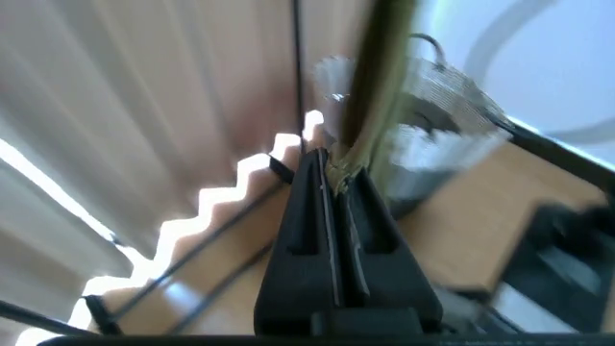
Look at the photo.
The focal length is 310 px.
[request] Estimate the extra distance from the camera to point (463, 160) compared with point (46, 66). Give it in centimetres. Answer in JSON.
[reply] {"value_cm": 23.4}
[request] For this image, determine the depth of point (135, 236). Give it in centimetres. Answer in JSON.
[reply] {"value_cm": 93.5}
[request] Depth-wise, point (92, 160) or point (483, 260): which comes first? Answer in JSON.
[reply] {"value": "point (92, 160)"}
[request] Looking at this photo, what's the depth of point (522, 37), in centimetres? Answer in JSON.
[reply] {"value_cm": 111.8}
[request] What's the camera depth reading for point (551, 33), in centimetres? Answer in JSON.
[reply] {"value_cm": 104.5}
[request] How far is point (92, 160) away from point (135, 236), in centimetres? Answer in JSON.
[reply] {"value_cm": 31.2}
